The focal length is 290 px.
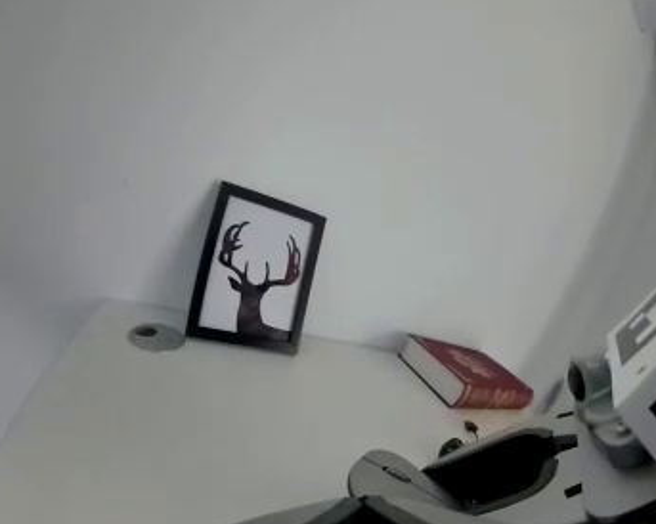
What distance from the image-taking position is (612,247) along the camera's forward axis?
72.9cm

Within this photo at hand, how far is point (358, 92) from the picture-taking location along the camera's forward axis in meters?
0.411

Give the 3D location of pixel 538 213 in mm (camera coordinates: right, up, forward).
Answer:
(465, 136, 579)

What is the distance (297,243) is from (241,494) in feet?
1.045

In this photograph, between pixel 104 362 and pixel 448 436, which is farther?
pixel 448 436

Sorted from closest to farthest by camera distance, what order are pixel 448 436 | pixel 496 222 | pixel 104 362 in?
1. pixel 104 362
2. pixel 448 436
3. pixel 496 222

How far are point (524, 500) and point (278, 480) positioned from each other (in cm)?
17.4

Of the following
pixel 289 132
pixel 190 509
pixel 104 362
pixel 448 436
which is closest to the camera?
pixel 190 509

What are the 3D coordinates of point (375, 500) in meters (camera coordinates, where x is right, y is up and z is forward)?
(0.016, -0.084, 0.079)

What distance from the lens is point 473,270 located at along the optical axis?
56.0 cm

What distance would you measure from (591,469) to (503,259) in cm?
60.1

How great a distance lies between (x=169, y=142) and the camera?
0.356 meters

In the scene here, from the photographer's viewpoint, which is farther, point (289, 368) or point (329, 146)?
point (329, 146)

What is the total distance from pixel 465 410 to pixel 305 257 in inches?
13.81

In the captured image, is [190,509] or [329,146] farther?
[329,146]

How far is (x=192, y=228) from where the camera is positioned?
387mm

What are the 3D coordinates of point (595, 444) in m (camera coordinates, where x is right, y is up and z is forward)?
(0.108, -0.065, 0.071)

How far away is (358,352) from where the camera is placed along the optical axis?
47.5cm

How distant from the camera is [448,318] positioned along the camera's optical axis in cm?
57.3

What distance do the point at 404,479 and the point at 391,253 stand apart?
1.301 feet

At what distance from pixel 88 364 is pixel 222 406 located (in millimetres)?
140

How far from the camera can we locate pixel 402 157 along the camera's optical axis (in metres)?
0.456

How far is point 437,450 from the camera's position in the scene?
26.6 cm
